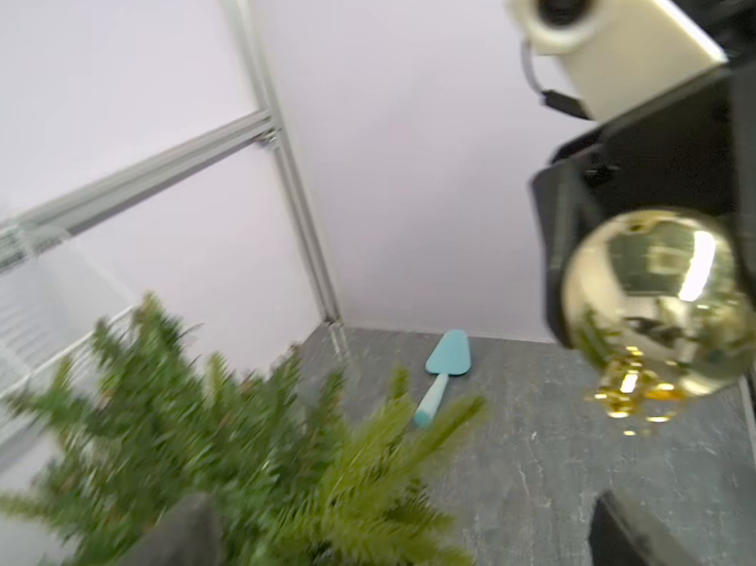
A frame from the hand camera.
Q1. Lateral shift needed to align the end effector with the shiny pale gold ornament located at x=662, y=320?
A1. 7.2 centimetres to the right

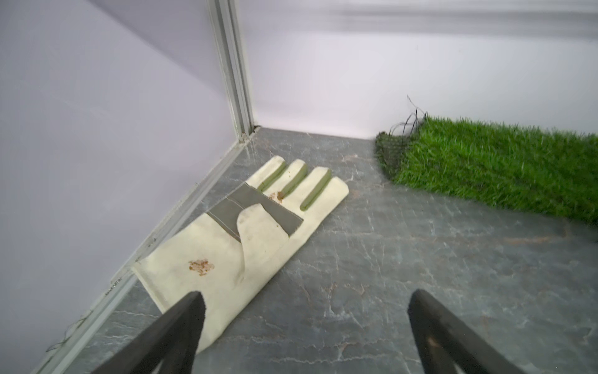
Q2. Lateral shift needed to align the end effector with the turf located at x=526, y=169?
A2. 29.4 centimetres to the right

